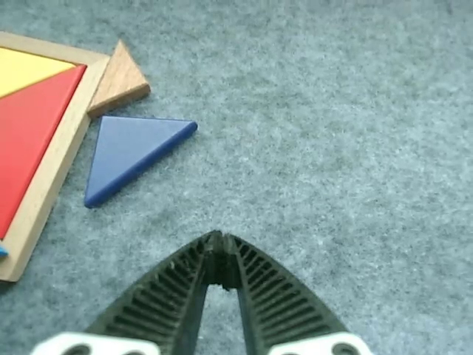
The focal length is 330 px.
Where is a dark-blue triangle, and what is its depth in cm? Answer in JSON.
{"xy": [126, 154], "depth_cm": 15.9}
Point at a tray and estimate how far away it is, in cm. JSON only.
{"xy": [51, 169], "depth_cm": 15.5}
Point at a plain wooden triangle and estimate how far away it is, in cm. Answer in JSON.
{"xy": [118, 78], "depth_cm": 17.5}
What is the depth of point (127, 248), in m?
0.153
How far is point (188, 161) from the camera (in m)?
0.170
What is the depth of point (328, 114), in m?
0.185
